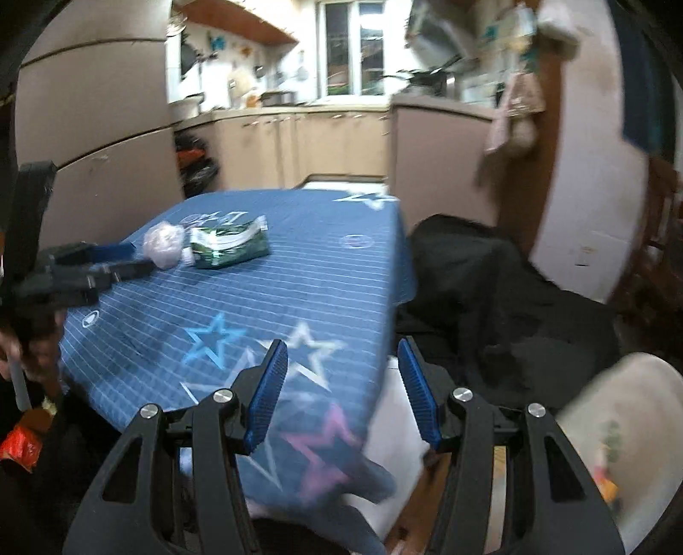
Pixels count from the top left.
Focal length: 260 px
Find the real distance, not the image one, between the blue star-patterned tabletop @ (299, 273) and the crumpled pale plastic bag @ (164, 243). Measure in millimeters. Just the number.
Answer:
212
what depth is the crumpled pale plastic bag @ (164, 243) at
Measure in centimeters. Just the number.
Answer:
31
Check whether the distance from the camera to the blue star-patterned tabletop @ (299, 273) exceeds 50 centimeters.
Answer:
No
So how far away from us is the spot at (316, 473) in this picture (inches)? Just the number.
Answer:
5
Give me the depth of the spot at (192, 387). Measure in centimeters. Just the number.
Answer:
18
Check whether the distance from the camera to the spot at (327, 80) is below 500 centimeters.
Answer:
Yes
